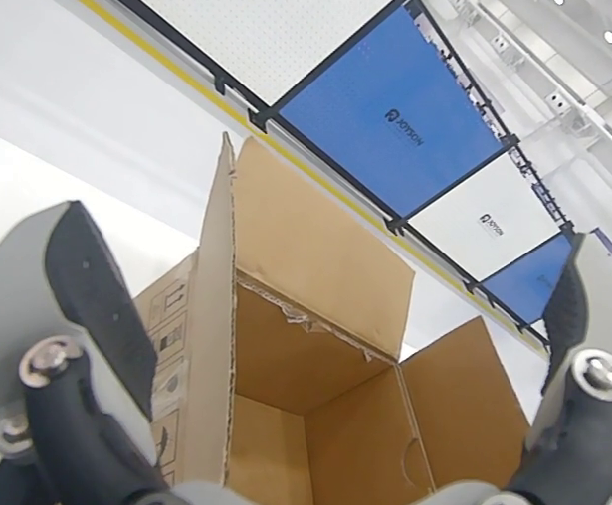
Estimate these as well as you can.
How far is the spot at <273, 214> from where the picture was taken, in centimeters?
46.5
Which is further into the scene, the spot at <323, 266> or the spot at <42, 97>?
spot at <42, 97>
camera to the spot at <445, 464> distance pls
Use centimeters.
48.7
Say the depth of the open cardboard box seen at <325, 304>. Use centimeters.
51.2
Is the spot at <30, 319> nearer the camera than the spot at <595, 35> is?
yes
